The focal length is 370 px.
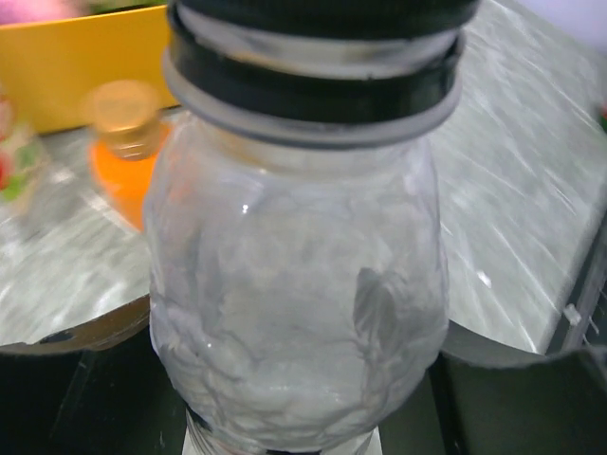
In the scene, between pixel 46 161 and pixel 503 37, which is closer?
pixel 46 161

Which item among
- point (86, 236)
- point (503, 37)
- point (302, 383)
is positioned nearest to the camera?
point (302, 383)

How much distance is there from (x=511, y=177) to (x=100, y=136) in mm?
389

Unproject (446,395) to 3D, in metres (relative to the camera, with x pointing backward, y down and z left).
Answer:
(-0.068, 0.031, -0.027)

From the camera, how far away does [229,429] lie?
0.08 metres

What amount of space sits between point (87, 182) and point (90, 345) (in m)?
0.29

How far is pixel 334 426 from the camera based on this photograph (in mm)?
74

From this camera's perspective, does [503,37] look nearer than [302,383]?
No

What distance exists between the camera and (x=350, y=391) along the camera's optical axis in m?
0.07

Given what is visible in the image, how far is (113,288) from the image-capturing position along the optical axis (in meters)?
0.28

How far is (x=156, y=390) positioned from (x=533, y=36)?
630 mm

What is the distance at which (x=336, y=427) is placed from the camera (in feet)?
0.24

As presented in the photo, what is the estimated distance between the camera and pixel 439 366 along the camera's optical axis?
7.0cm

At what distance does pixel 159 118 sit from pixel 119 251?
127 millimetres

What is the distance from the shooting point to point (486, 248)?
1.168 feet

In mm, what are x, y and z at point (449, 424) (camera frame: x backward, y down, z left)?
(-69, 37, -28)

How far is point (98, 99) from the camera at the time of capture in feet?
0.68

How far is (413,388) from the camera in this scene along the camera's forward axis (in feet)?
0.25

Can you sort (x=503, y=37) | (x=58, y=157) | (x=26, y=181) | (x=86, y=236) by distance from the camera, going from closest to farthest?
(x=26, y=181)
(x=86, y=236)
(x=58, y=157)
(x=503, y=37)

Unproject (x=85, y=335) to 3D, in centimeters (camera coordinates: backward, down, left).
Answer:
(-7.5, 2.2, 4.4)

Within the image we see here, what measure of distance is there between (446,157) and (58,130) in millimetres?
371

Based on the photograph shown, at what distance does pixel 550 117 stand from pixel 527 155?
0.08 m

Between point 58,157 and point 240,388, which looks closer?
point 240,388
